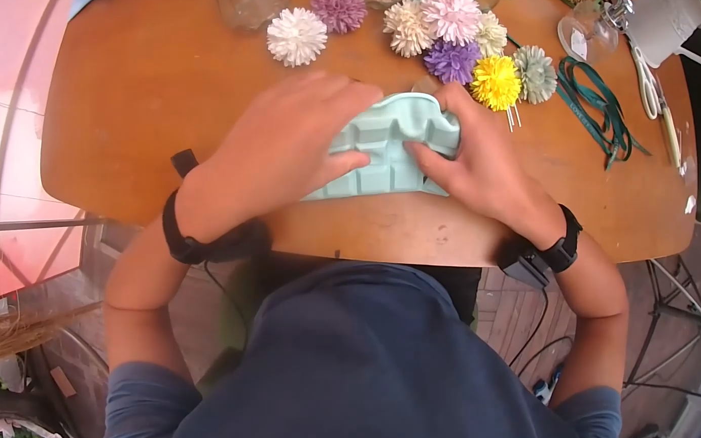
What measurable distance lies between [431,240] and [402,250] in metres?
0.033

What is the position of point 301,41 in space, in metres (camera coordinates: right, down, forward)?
(-0.044, -0.178, 0.277)

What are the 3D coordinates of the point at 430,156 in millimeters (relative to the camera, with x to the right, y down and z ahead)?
(69, -51, 255)

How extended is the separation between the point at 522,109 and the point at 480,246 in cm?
17.1

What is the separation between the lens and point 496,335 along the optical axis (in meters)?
1.137

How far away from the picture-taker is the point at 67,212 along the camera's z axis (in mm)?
982

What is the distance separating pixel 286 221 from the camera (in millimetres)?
321

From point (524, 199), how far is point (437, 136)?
0.318 feet

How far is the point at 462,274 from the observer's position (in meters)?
0.557

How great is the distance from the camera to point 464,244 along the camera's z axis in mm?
333

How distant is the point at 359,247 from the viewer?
0.329 meters

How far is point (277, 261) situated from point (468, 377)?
38.0 centimetres

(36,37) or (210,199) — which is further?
(36,37)

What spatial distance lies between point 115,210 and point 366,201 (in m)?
0.327

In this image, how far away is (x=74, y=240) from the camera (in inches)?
41.44

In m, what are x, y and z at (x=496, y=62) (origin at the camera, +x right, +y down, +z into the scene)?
(0.162, -0.157, 0.275)

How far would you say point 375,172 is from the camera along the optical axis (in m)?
0.287

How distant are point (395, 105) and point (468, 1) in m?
0.153

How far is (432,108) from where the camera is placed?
22.2 centimetres
